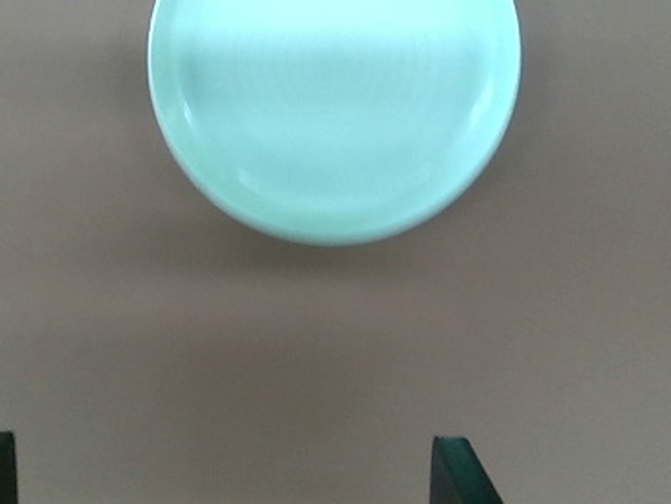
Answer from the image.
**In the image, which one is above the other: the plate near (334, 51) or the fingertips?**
The plate near (334, 51).

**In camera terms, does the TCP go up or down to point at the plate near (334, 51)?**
Up.

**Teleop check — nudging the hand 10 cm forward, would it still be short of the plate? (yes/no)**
Yes.

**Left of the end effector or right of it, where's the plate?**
Right.

